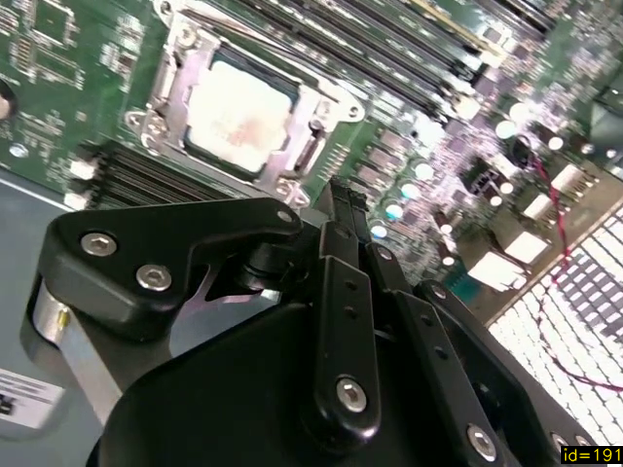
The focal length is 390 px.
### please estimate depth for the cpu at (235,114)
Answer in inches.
7.1 inches or so.

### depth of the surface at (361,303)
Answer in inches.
The camera is 3.4 inches from the surface at (361,303).

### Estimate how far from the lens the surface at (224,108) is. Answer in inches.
Looks like 7.1 inches.

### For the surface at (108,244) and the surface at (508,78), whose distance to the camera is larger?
Looks like the surface at (508,78).

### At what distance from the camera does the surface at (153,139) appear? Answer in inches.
It's about 7.6 inches away.

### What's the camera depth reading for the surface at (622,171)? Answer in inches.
The depth is 6.6 inches.

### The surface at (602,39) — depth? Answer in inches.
It's about 6.5 inches away.

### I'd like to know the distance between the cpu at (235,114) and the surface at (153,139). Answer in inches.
Just about 1.8 inches.

